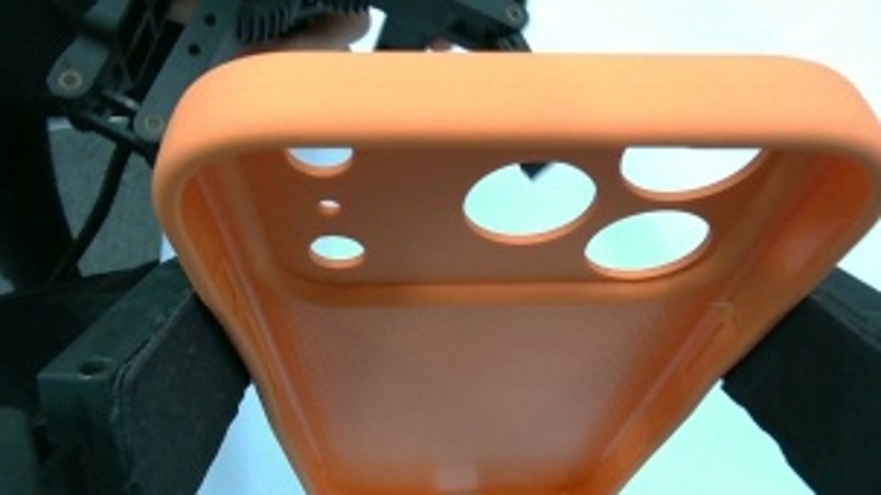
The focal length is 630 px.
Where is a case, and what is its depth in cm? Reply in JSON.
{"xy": [498, 356], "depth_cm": 9.6}
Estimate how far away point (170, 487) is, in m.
0.072
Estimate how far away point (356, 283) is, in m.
0.083
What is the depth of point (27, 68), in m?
0.273
